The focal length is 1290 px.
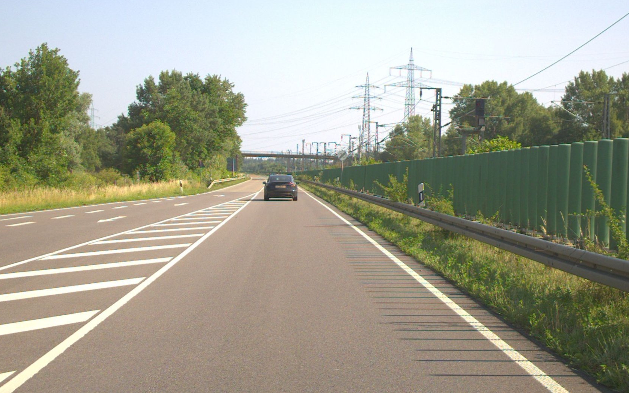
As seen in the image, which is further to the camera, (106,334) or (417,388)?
(106,334)

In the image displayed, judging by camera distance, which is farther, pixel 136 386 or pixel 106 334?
pixel 106 334

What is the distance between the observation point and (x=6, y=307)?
1402cm

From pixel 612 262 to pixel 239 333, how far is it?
3812 mm

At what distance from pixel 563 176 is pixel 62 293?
6.71 meters

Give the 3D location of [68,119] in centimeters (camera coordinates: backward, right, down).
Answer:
(-6512, -1243, -389)

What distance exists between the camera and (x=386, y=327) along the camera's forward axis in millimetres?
12832

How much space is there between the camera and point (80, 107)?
67.2 m

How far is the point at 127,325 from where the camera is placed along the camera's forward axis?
1262 centimetres

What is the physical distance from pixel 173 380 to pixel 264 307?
509cm

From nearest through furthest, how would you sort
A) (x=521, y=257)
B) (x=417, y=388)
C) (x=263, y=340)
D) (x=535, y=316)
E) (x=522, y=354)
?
(x=417, y=388), (x=522, y=354), (x=263, y=340), (x=535, y=316), (x=521, y=257)

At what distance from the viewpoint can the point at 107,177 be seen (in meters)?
75.8

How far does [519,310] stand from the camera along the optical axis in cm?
1372

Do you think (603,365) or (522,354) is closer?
(603,365)

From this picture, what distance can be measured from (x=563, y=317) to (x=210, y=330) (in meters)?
3.45

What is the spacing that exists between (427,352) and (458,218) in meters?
15.0

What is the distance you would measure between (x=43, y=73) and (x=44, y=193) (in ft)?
28.5

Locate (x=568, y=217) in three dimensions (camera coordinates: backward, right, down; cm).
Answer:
(-1650, 324, 26)

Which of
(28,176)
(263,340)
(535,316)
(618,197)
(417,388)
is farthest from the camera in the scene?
(28,176)

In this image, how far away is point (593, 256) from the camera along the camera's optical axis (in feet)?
45.1

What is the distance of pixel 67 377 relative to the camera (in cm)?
940

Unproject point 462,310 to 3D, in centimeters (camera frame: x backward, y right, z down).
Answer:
(-1433, 165, 125)

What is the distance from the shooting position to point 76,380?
30.8ft
